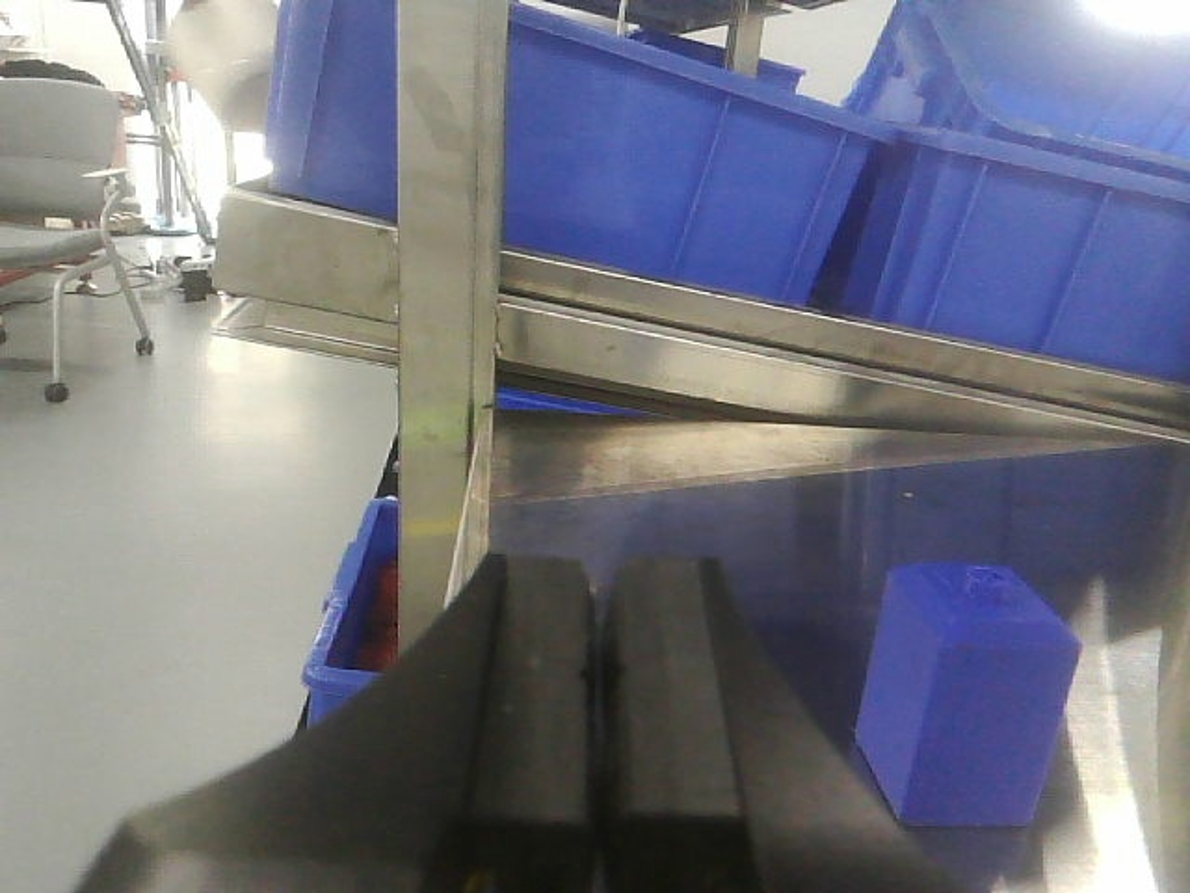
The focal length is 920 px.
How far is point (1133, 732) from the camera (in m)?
0.35
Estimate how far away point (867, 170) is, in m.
0.73
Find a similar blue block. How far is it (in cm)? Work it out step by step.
Location: (973, 661)
Edge pixels: (937, 824), (994, 568)
Span in pixels = √((994 − 937)² + (824 − 568)²) = 262 px
True span ≈ 8.4 cm
Distance from the camera = focal length × true span ÷ span in pixels = 920 × 8.4 ÷ 262 = 29.5 cm
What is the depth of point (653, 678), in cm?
8.7
